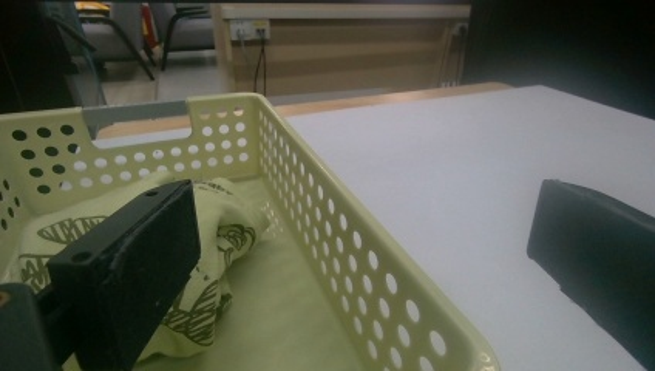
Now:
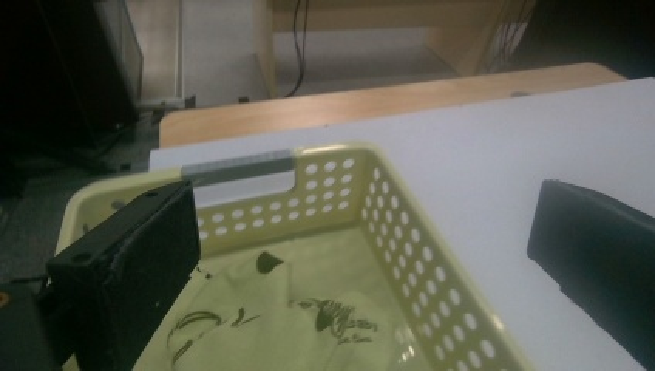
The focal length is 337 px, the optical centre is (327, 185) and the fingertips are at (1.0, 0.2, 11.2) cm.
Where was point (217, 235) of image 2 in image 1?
[122, 179]
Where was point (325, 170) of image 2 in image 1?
[217, 117]
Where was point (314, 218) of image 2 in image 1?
[217, 170]
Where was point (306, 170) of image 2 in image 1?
[200, 115]
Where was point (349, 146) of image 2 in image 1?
[237, 94]
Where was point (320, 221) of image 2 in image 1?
[224, 173]
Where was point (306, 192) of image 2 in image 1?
[204, 139]
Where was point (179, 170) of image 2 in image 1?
[80, 109]
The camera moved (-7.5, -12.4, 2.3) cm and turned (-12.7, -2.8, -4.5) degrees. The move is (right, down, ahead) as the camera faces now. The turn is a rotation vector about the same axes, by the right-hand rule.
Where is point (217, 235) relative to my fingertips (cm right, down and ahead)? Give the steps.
Match in image 1: (122, 179)
Lens distortion: small
With the camera's turn undone = (122, 179) rotated by (12.7, 2.8, 4.5) degrees = (142, 88)
Disparity in y = 88 - 235 = -147 px
Pixels from centre = 88 - 185 = -97 px
Depth = (focal length * move down - pixels from centre * move ahead) / disparity = (337 * (-12.4) - (-97) * 2.3) / (-147) = (-4178.8 - (-223.1)) / (-147) = -3955.7 / (-147) = 26.9 cm
Right of the camera = (x - centre x) * depth / focal length = (217 - 327) * 26.9 / 337 = -8.8 cm
Down from the camera = (y - centre y) * depth / focal length = (235 - 185) * 26.9 / 337 = 4.0 cm
From the fingertips = (right, down, depth) - fingertips = (-8.8, 4.0, 26.9) - (1.0, 0.2, 11.2) = (-9.8, 3.8, 15.7) cm
Would the fingertips close on that exact spot? no
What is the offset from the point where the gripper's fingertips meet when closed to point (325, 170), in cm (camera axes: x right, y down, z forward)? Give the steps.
Match in image 1: (217, 117)
Lens distortion: small
With the camera's turn undone = (217, 117) rotated by (12.7, 2.8, 4.5) degrees = (236, 27)
Disparity in y = 27 - 170 = -143 px
Pixels from centre = 27 - 185 = -158 px
Depth = (focal length * move down - pixels from centre * move ahead) / disparity = (337 * (-12.4) - (-158) * 2.3) / (-143) = (-4178.8 - (-363.4)) / (-143) = -3815.4 / (-143) = 26.7 cm
Right of the camera = (x - centre x) * depth / focal length = (325 - 327) * 26.7 / 337 = -0.2 cm
Down from the camera = (y - centre y) * depth / focal length = (170 - 185) * 26.7 / 337 = -1.2 cm
From the fingertips = (right, down, depth) - fingertips = (-0.2, -1.2, 26.7) - (1.0, 0.2, 11.2) = (-1.2, -1.4, 15.5) cm
Would the fingertips close on that exact spot? no
